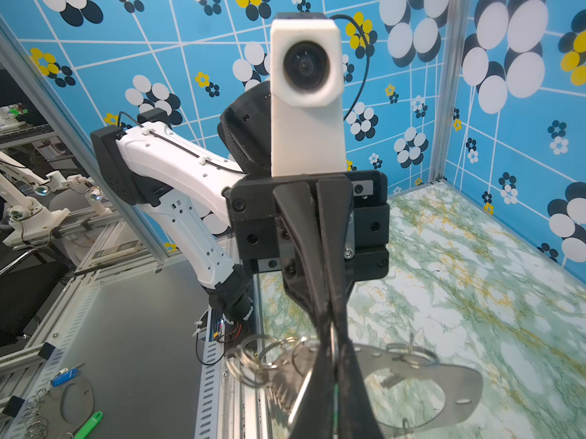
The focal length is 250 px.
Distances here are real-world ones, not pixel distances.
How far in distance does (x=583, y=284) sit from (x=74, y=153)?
121.8cm

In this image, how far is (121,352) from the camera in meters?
0.661

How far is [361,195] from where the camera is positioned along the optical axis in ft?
0.540

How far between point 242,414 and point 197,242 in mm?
311

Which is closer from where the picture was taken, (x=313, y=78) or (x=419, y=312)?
(x=313, y=78)

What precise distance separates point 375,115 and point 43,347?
3.447ft

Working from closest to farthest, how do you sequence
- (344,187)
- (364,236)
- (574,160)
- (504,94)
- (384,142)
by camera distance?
1. (344,187)
2. (364,236)
3. (574,160)
4. (504,94)
5. (384,142)

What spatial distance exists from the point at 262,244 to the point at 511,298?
612 millimetres

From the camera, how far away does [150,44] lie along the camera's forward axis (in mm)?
602

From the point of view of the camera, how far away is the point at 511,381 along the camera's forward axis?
0.388 metres

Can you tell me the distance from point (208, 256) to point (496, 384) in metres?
0.563

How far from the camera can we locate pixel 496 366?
410 mm

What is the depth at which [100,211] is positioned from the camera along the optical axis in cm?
117.7

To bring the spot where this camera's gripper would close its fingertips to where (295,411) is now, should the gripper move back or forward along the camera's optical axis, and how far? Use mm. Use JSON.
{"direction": "back", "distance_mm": 31}

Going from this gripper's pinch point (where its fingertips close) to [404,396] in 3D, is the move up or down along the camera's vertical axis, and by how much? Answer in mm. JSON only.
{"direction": "down", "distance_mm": 250}

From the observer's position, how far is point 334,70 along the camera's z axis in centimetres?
11.6

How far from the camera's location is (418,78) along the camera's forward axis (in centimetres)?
71.0

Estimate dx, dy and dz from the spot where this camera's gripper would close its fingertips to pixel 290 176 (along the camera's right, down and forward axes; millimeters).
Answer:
(-15, -74, 61)

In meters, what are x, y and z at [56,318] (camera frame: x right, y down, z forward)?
(-0.640, 0.253, 0.806)

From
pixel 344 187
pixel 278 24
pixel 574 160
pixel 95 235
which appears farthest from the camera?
pixel 95 235

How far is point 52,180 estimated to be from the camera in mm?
1107

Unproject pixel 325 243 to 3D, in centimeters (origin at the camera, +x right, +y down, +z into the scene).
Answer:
(1.6, 1.1, 11.5)

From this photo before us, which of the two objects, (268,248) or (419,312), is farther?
(419,312)

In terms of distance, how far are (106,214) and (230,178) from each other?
108.5 cm

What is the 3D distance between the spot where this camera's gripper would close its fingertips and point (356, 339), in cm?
48.4

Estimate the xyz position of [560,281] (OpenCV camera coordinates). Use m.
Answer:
(0.610, 0.136, 0.475)

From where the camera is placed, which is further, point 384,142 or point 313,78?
point 384,142
